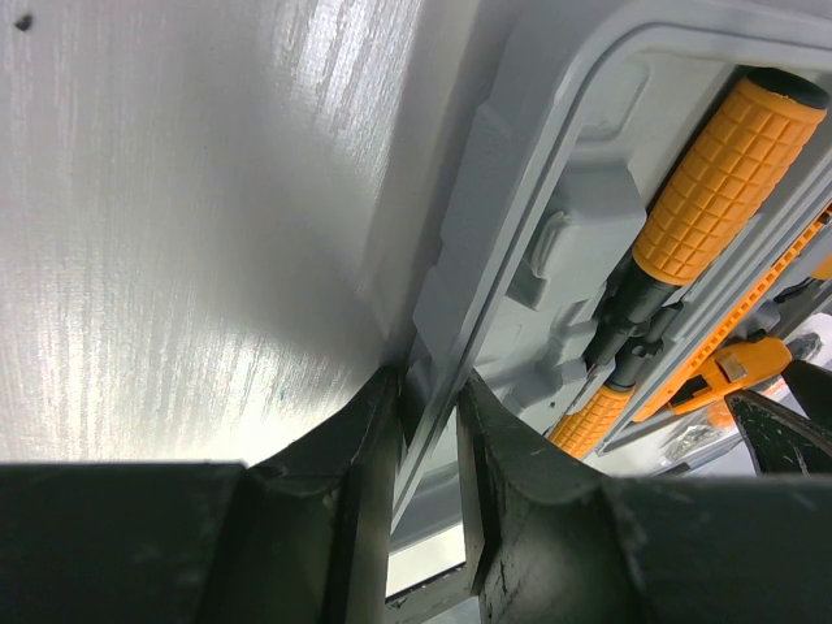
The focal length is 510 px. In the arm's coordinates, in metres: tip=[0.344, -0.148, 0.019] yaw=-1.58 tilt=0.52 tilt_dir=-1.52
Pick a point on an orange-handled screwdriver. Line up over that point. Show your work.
Orange-handled screwdriver: at (728, 176)
Spot straight below the gripper: (418, 367)
Error right in the image ~ 0.073 m
Error up in the image ~ 0.055 m
Image right, in the arm's axes = (cos(yaw), sin(yaw)) = (cos(-1.58), sin(-1.58)) = (-0.009, -1.000)
Image up, in the arm's axes = (-sin(yaw), cos(yaw)) = (1.000, -0.009)
Move = error right * image right + error up * image up = 0.073 * (-0.009, -1.000) + 0.055 * (1.000, -0.009) = (0.054, -0.073) m
Goal = tip + move = (0.344, -0.148) + (0.054, -0.073) = (0.398, -0.221) m
Length of the move = sqrt(0.054**2 + (-0.073)**2) = 0.091 m
Lined up to begin with (within 0.02 m)? 0.091 >= 0.02, so no
